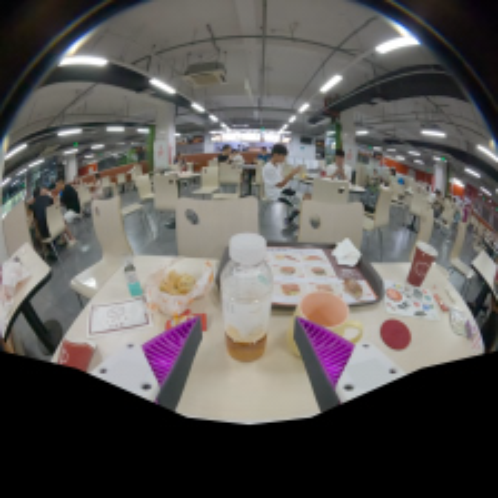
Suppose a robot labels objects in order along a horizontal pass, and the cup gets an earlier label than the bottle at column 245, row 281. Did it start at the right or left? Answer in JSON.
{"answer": "right"}
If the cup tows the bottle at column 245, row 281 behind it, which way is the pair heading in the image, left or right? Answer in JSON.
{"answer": "right"}
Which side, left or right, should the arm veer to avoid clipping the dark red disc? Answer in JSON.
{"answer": "left"}
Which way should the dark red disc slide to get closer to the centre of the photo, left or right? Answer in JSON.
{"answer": "left"}
